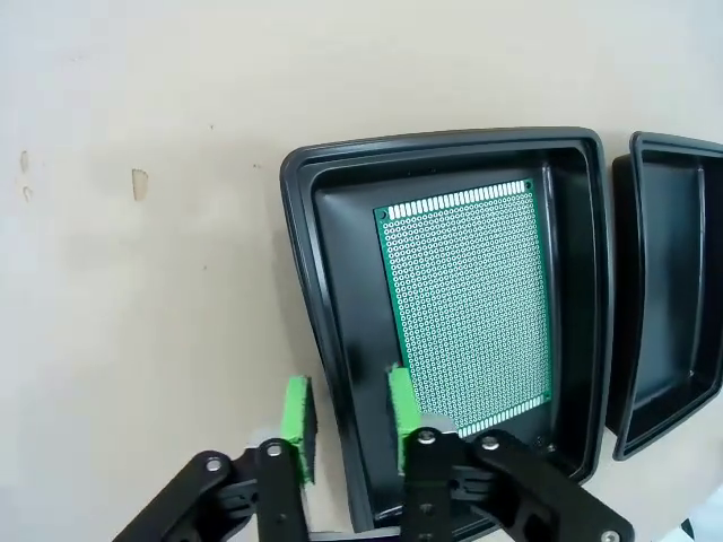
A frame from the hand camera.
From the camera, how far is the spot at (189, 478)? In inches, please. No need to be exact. Around 3 in.
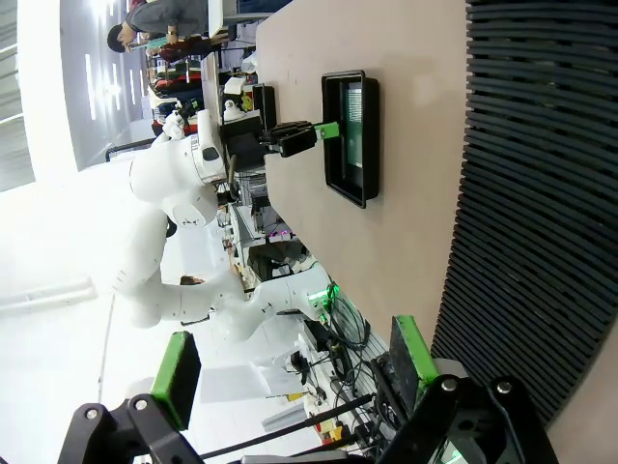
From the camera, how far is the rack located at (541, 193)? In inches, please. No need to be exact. Around 9 in.
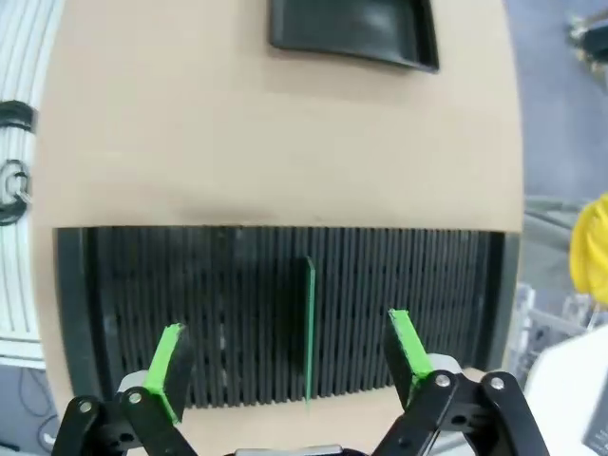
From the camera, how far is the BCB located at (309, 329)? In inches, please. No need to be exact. Around 12 in.
